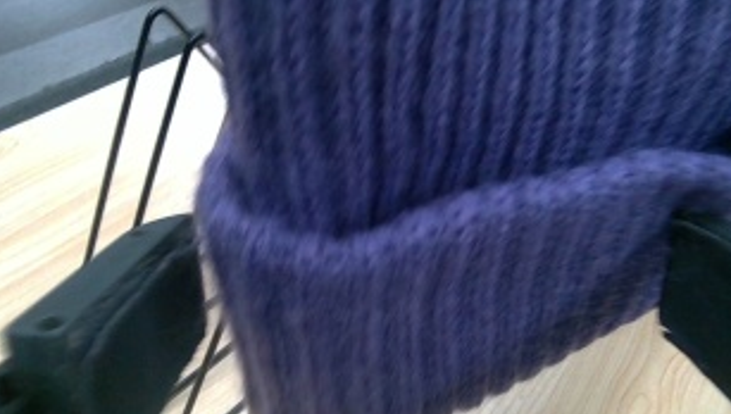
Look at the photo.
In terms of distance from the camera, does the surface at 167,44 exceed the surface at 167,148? yes
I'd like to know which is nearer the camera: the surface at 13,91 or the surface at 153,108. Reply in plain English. Comparing the surface at 13,91 with the surface at 153,108, the nearer to the camera is the surface at 153,108.
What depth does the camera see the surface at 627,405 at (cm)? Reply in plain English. Seen from the camera, the surface at 627,405 lies at a depth of 30.7 centimetres.
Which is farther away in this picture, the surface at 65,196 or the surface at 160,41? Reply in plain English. Comparing the surface at 65,196 with the surface at 160,41, the object at greater depth is the surface at 160,41.
